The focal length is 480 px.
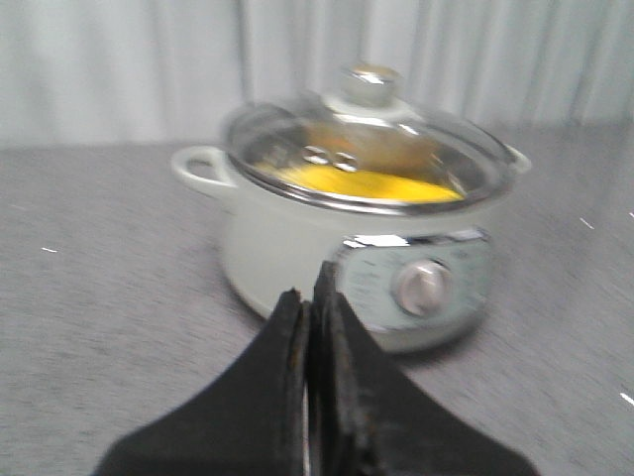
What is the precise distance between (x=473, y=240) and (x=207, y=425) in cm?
29.0

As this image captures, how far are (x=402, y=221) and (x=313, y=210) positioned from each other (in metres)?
0.057

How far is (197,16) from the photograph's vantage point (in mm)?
662

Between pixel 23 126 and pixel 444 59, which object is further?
pixel 444 59

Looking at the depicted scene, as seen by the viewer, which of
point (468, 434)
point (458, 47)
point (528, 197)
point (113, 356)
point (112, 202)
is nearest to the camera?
point (468, 434)

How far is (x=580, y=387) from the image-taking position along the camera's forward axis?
0.368 m

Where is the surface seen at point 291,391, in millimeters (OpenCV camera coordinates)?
(-4, 29, 81)

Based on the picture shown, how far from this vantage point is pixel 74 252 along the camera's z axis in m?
0.474

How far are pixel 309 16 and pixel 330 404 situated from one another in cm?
71.4

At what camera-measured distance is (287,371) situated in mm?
84

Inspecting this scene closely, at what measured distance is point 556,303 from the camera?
45.7 cm

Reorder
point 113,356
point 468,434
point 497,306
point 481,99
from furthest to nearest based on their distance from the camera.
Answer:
1. point 481,99
2. point 497,306
3. point 113,356
4. point 468,434

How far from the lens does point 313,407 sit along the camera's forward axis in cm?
10.5

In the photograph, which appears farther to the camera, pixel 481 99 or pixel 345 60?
pixel 481 99

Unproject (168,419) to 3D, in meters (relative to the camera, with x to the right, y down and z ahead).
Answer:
(-0.019, 0.026, 0.063)

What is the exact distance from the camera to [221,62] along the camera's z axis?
70.5 centimetres

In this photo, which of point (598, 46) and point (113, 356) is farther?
point (598, 46)

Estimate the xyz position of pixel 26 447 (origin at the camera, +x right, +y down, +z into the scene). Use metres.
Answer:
(-0.175, 0.139, 0.294)

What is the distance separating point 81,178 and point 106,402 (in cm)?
37.0

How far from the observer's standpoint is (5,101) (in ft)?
2.118

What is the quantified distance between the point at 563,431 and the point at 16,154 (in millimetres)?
701

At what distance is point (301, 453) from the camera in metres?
0.079

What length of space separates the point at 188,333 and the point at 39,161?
0.410 meters
